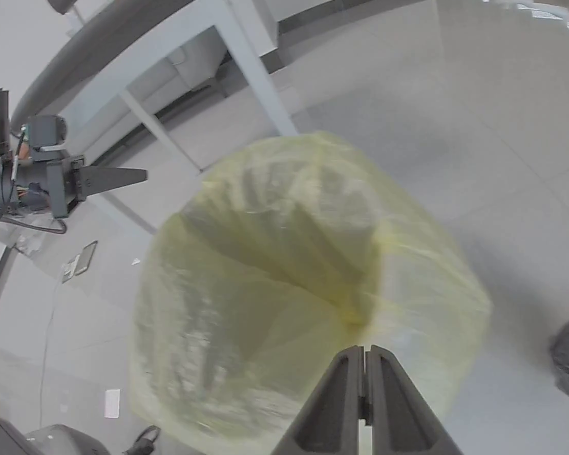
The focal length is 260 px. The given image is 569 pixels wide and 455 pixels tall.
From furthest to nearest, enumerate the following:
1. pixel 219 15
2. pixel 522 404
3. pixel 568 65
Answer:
pixel 568 65, pixel 219 15, pixel 522 404

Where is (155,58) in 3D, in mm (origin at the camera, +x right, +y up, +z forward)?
(-181, 212, 308)

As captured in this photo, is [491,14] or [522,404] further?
[491,14]

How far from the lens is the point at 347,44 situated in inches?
38.83

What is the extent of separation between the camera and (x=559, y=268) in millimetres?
230

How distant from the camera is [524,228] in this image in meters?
0.284

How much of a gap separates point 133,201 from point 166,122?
0.677 metres

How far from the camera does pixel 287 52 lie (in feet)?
4.095

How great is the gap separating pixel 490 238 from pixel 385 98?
48.7 cm

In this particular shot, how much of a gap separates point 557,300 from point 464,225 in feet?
0.580

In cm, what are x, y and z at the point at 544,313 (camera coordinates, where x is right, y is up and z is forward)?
(31.3, -11.8, 21.9)

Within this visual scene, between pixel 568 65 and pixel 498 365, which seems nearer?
pixel 498 365

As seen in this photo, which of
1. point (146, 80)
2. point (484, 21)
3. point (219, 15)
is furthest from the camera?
point (146, 80)

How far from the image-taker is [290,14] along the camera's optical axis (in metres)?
1.468

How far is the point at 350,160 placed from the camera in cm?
18.8

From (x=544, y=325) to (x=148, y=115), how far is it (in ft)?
3.147

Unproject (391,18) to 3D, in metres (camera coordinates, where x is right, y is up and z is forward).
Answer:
(0.463, 1.039, 1.008)

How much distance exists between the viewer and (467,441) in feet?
0.672

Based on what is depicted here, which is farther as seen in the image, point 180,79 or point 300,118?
point 180,79

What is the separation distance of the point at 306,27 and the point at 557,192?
173.1 cm

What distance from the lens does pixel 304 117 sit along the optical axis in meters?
0.746

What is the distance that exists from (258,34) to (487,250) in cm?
118.3

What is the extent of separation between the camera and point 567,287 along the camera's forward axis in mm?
212
